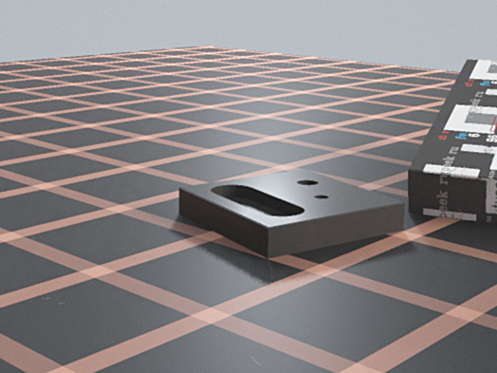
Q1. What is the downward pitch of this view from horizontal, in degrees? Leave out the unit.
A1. 15

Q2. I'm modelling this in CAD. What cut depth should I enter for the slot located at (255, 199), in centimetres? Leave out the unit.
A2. 0.6

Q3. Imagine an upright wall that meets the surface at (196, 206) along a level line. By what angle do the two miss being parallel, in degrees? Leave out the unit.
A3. 0

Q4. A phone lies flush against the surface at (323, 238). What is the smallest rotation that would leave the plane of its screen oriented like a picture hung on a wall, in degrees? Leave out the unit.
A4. 0

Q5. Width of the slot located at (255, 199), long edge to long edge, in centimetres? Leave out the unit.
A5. 1.9

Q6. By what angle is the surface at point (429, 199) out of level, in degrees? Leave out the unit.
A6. 76

